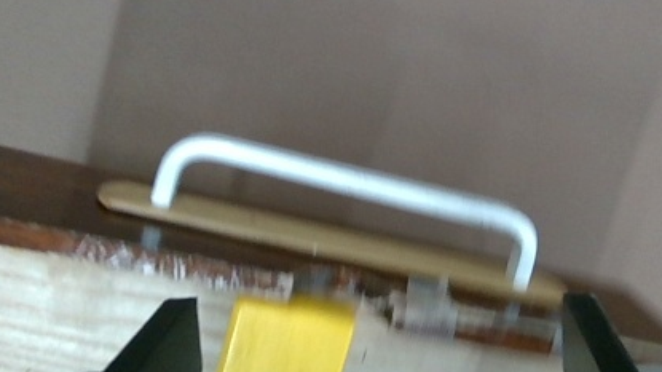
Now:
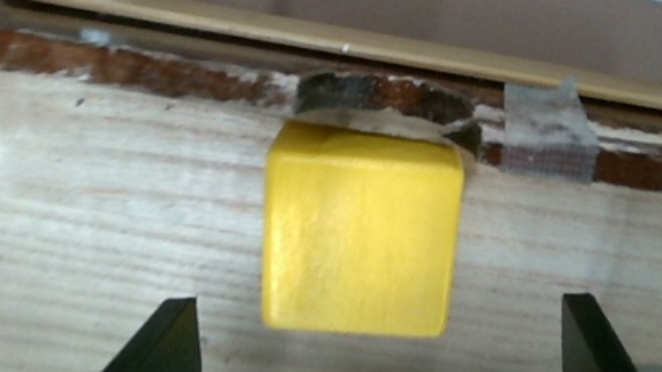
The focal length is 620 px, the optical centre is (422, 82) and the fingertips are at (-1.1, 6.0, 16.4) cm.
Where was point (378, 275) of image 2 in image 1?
out of view
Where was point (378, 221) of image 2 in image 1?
[298, 349]
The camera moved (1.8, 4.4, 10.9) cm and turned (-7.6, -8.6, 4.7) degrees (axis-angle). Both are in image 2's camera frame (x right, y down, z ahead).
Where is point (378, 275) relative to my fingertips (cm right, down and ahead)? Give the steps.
Same point in image 1: out of view, so can't triangulate
Depth by eye ~ 15.4 cm
Right of the camera = (x - centre x) * depth / focal length = (378 - 422) * 15.4 / 620 = -1.1 cm
Down from the camera = (y - centre y) * depth / focal length = (275 - 82) * 15.4 / 620 = 4.8 cm
From the fingertips = (right, down, depth) - fingertips = (-1.1, 4.8, 15.4) - (-1.1, 6.0, 16.4) = (0.0, -1.2, -1.0) cm
If I closed now, would that point be between the fingertips? maybe
